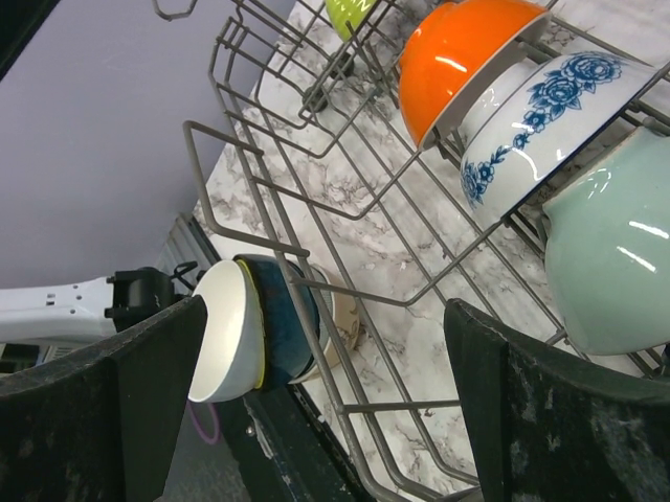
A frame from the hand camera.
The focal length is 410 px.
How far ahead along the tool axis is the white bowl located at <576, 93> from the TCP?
roughly 0.096 m
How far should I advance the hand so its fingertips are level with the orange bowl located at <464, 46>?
roughly 0.169 m
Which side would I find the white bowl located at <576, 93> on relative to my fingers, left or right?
right
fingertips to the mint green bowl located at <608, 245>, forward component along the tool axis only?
roughly 0.026 m
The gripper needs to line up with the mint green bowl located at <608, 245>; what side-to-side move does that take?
0.114 m right
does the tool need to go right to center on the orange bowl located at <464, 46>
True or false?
true
